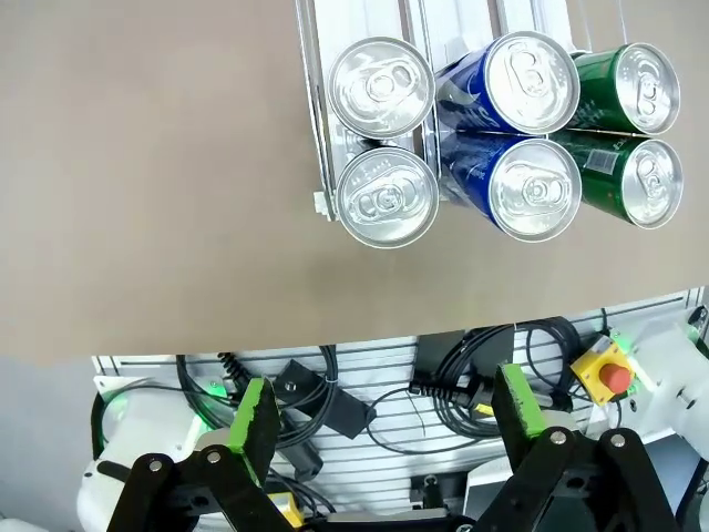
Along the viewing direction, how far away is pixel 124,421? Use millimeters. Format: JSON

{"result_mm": 483}

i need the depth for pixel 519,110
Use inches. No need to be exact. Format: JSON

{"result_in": 6}

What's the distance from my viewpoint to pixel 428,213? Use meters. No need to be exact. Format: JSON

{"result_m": 0.20}

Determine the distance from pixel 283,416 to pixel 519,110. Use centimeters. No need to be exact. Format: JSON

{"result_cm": 51}

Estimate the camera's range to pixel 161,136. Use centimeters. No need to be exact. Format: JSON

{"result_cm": 30}

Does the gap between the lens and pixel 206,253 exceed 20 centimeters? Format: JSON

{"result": true}

